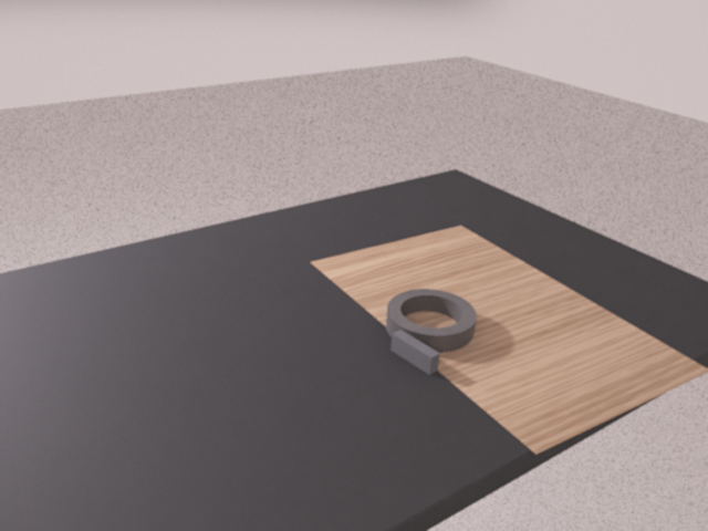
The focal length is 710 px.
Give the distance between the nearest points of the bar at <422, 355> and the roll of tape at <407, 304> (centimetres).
0.4
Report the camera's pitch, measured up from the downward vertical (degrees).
62
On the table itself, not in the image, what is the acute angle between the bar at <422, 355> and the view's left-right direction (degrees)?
48
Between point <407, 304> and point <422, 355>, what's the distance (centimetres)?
11.4
